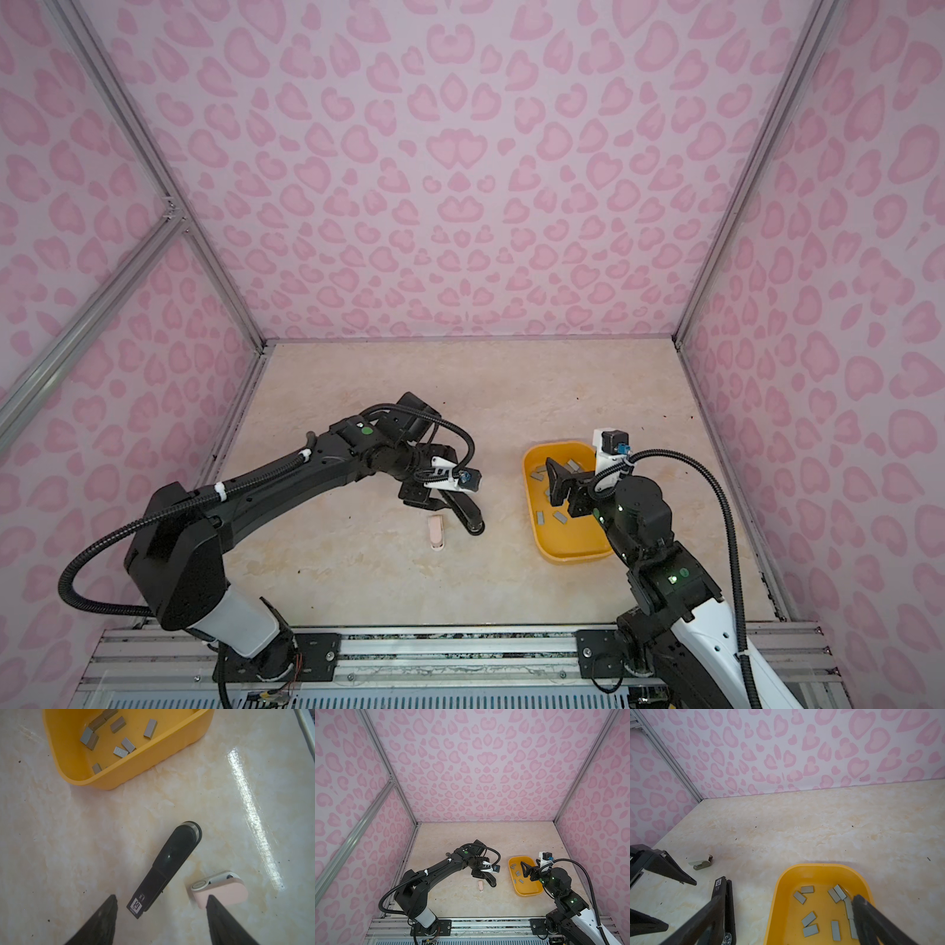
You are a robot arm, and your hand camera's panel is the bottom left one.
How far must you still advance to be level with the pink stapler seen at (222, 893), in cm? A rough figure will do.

About 4cm.

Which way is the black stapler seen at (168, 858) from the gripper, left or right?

Right.

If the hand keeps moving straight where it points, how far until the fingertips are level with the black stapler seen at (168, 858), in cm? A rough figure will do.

About 6cm.

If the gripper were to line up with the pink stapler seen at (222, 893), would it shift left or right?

Right.

